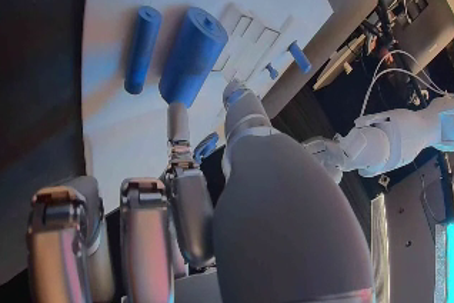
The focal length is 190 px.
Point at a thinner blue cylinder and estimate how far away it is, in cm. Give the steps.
Location: (143, 47)
Edge pixels: (132, 93), (151, 7)
Apparent size = sqrt((151 - 132)^2 + (93 - 7)^2) = 88 px
True size: about 4.8 cm
Depth = focal length * true size / apparent size = 190 * 4.8 / 88 = 10.4 cm
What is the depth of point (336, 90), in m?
2.137
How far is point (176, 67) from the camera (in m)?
0.120
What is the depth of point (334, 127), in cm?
225.6
